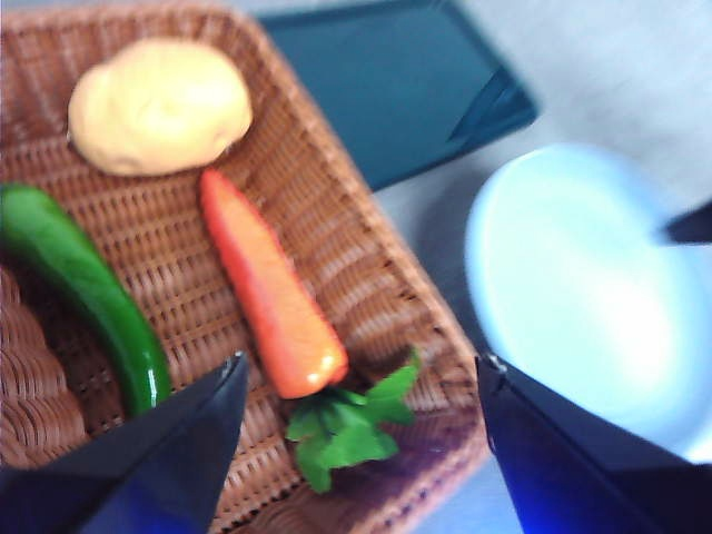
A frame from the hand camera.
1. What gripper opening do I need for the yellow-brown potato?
~0.091 m
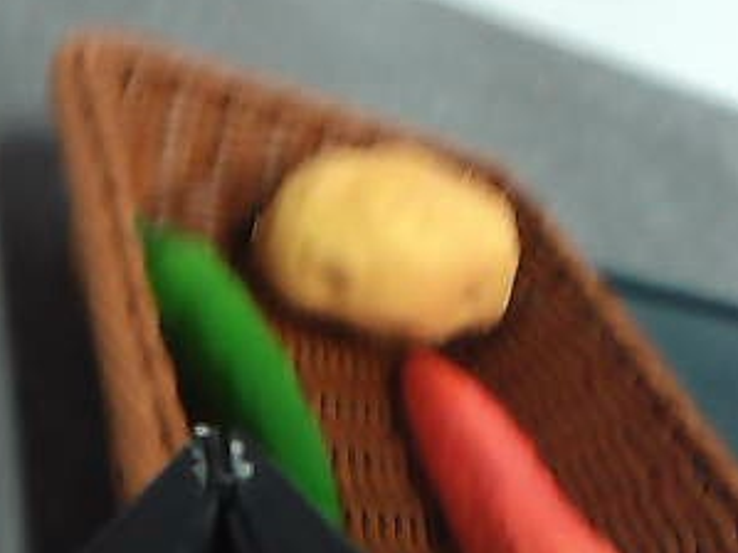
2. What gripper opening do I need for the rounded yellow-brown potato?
~0.089 m
